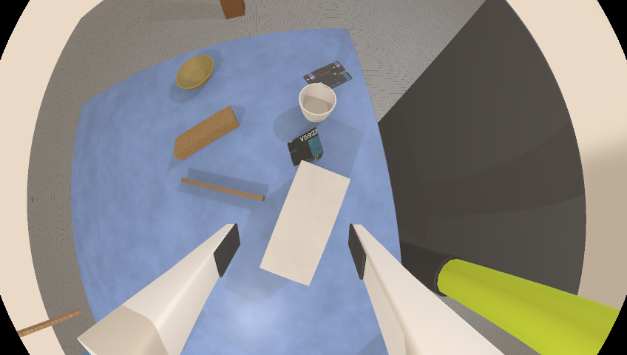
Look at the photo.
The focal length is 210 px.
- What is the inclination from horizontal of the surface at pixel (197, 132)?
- 33 degrees
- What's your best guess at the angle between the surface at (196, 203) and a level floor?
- 0 degrees
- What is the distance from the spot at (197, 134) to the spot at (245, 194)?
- 14cm
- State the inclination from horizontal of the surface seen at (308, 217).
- 0 degrees
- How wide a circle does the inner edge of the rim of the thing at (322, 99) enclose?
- 6cm
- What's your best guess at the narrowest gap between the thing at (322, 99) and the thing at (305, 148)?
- 2cm
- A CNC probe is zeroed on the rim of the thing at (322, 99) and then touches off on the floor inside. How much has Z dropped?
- 4cm
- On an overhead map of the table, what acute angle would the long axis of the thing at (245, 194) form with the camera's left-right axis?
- 10 degrees
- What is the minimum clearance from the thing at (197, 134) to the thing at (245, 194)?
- 4cm
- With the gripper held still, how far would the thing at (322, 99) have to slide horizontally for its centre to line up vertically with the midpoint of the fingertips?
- 19cm
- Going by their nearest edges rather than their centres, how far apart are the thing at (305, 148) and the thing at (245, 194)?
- 7cm
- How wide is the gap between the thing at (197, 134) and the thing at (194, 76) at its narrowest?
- 7cm
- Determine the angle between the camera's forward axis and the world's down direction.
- 9 degrees
